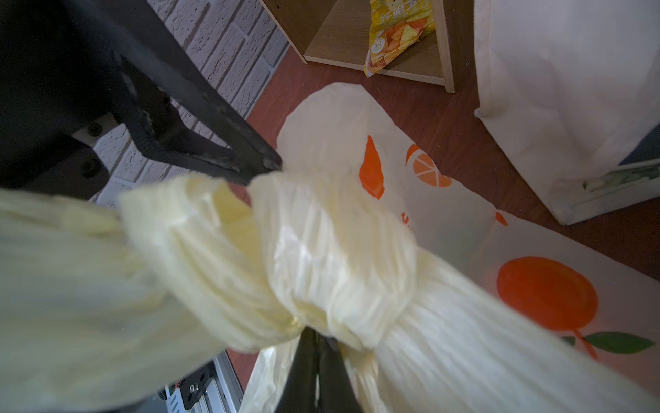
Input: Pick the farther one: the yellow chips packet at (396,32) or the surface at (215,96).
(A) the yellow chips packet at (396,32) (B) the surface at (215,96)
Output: (A) the yellow chips packet at (396,32)
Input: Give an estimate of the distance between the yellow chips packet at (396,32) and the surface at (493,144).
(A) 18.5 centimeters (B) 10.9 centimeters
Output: (A) 18.5 centimeters
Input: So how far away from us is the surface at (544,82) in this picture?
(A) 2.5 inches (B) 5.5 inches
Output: (B) 5.5 inches
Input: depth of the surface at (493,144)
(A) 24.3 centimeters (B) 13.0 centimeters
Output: (A) 24.3 centimeters
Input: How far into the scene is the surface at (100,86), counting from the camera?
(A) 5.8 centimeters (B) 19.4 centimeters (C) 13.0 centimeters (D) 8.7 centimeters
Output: (D) 8.7 centimeters
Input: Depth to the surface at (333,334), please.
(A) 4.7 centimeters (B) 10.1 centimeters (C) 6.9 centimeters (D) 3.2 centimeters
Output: (C) 6.9 centimeters
